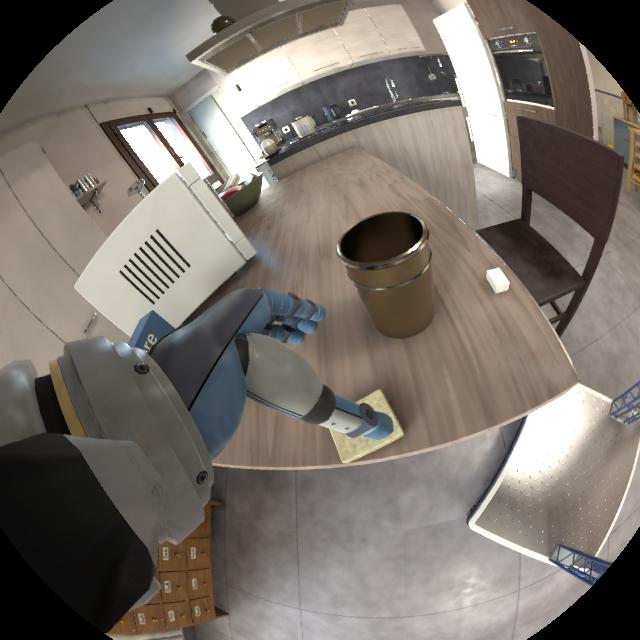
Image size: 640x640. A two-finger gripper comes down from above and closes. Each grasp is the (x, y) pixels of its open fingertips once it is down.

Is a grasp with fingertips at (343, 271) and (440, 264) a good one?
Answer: Yes

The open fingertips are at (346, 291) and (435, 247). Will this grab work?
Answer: Yes

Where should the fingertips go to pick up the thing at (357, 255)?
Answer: [[342, 276], [436, 249]]

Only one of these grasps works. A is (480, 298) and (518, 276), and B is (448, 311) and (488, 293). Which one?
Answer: A

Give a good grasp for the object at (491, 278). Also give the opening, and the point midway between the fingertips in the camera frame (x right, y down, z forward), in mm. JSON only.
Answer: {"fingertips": [[482, 286], [511, 278]], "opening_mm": 40, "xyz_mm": [196, -41, 199]}

